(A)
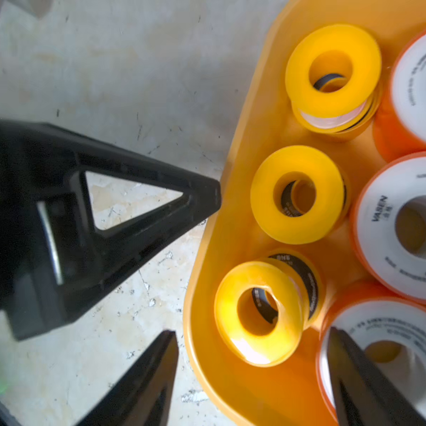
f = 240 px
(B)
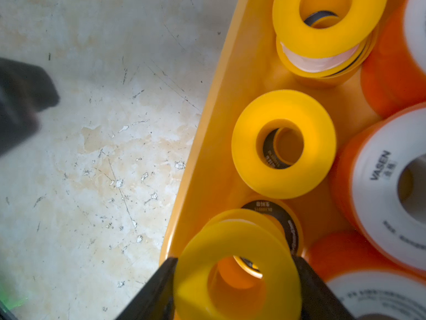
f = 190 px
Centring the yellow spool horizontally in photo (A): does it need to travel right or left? left
